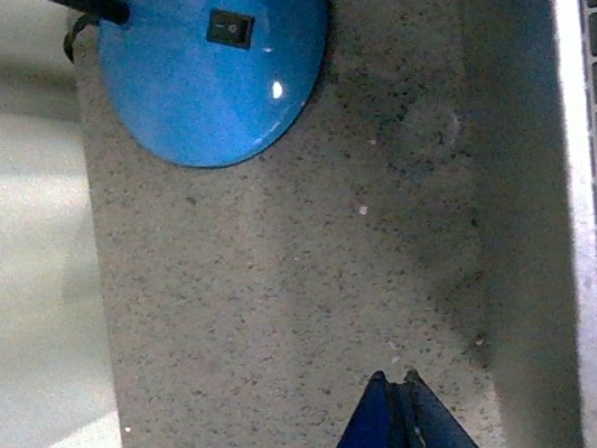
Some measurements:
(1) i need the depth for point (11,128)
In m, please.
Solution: 0.351
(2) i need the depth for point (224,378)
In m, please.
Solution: 0.341
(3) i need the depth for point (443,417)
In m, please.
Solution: 0.084
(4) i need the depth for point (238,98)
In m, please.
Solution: 0.305
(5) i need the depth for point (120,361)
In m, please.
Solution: 0.377
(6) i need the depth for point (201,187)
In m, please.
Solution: 0.342
